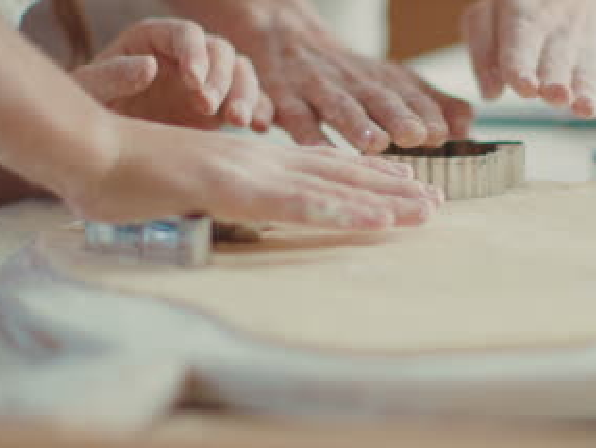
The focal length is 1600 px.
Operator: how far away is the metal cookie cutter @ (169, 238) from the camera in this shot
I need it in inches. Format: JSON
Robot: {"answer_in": 27.2}
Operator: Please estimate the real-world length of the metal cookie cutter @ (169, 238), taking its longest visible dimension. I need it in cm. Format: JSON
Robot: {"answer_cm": 7.5}
